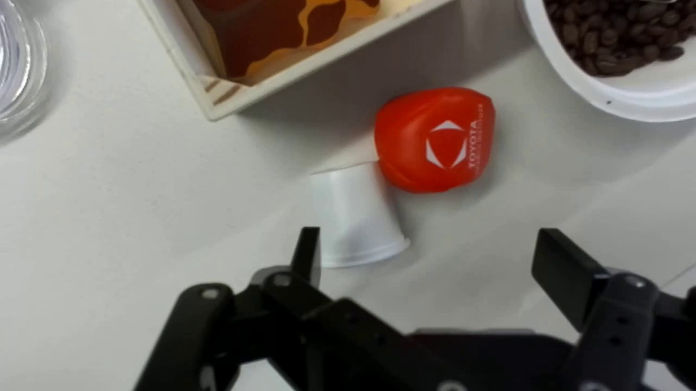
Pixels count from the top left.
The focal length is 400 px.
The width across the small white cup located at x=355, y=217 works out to 0.042m.
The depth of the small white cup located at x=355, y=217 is 0.211m.
